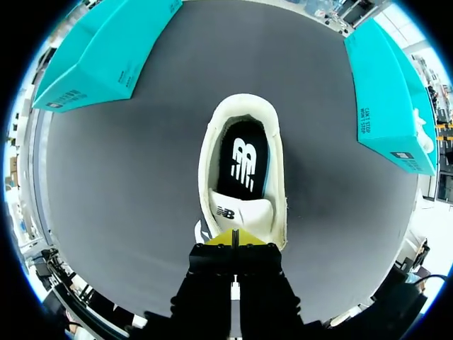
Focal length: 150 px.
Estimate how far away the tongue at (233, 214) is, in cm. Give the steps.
True span ≈ 5.2 cm
Endpoints: (211, 210), (271, 221)
Span in pixels = √((271 − 211)² + (221 − 210)²) = 61 px
Depth = focal length × true span / span in pixels = 150 × 5.2 / 61 = 12.8 cm
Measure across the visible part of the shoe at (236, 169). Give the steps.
True span ≈ 7.5 cm
Endpoints: (198, 168), (283, 172)
Span in pixels = √((283 − 198)² + (172 − 168)²) = 85 px
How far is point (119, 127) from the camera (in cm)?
19.1
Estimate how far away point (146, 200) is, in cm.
20.7
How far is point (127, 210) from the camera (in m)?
0.208
